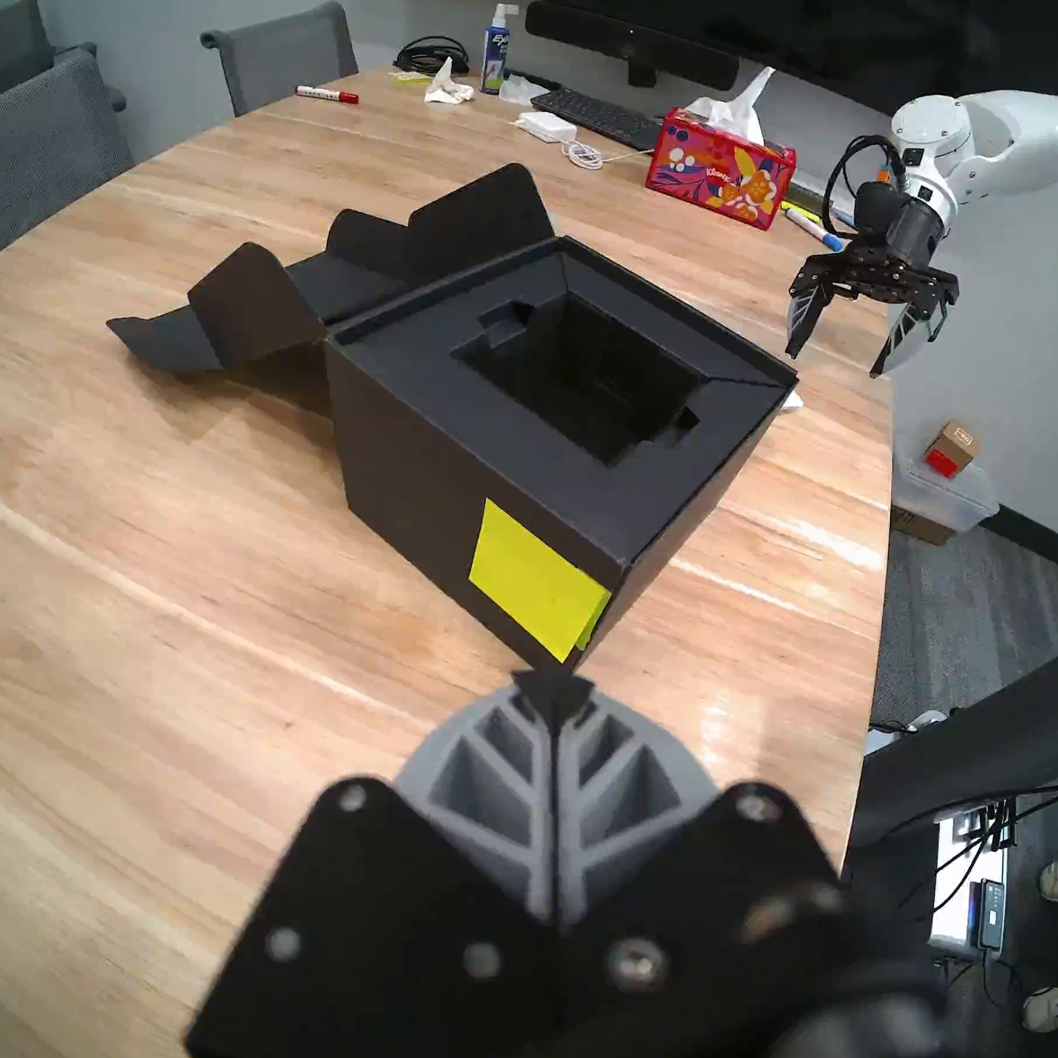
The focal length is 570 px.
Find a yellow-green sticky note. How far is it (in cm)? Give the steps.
Location: (537, 587)
Opposite edges: (476, 543), (591, 631)
Apparent size = √((591 − 476)² + (631 − 543)²) = 145 px
Actual size ≈ 8.3 cm
Distance from the camera = focal length × actual size ÷ apparent size = 570 × 8.3 ÷ 145 = 32.6 cm
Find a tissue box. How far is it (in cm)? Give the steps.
Location: (703, 164)
Opposite edges: (706, 207), (732, 135)
Apparent size = √((732 − 706)² + (207 − 135)²) = 77 px
Actual size ≈ 12.0 cm
Distance from the camera = focal length × actual size ÷ apparent size = 570 × 12.0 ÷ 77 = 88.8 cm
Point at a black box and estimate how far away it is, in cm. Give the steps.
Location: (604, 414)
Opposite edges: (405, 556), (643, 279)
Apparent size = √((643 − 405)² + (556 − 279)²) = 365 px
Actual size ≈ 26.6 cm
Distance from the camera = focal length × actual size ÷ apparent size = 570 × 26.6 ÷ 365 = 41.5 cm
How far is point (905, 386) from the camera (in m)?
1.520
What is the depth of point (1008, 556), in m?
1.722
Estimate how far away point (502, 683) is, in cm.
36.9
